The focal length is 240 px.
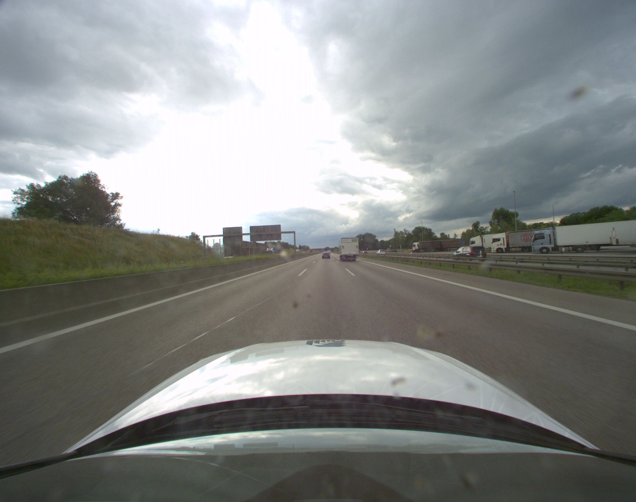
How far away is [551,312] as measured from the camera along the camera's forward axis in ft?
17.9

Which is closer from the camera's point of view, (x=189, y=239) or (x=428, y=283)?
(x=428, y=283)

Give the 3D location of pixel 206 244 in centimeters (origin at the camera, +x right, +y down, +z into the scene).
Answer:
(-3761, -171, 7700)

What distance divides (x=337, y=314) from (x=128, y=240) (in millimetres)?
60377

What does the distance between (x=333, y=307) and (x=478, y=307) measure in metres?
3.68

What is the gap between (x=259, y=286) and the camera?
10830 mm

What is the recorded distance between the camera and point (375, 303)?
6859 millimetres

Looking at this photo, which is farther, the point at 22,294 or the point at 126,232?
the point at 126,232

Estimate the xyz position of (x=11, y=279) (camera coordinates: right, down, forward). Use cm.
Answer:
(-815, 77, 623)

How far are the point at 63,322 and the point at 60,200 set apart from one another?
9526 centimetres

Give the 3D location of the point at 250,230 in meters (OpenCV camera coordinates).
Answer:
(-20.23, -5.22, 66.77)

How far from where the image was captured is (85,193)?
70388 millimetres

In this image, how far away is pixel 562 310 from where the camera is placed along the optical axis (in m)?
5.54

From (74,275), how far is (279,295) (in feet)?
19.1

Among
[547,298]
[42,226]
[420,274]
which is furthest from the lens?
[42,226]

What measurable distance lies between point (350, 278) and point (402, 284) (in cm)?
345

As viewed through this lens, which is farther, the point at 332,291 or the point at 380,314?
the point at 332,291

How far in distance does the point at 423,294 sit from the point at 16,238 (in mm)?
49006

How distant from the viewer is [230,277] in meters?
14.9

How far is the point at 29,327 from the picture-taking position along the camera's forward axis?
191 inches

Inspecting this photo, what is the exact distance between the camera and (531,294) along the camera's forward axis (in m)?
7.65

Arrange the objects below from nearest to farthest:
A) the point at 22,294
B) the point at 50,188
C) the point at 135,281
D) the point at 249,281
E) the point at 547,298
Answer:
the point at 22,294 → the point at 547,298 → the point at 135,281 → the point at 249,281 → the point at 50,188

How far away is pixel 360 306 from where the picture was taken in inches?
250
